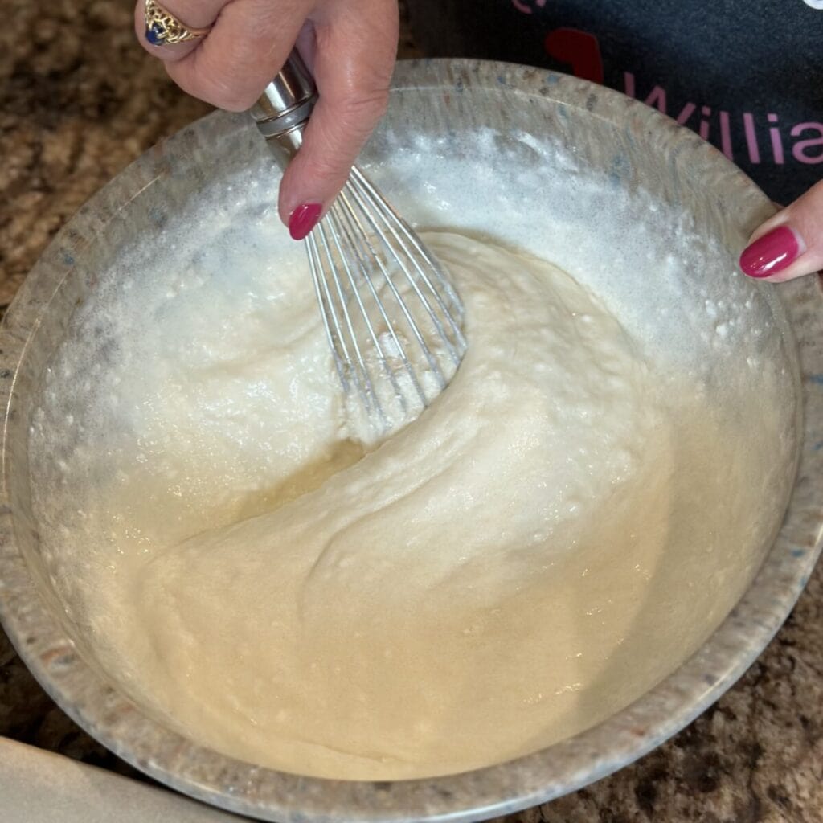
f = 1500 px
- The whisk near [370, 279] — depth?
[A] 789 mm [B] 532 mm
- [B] 532 mm
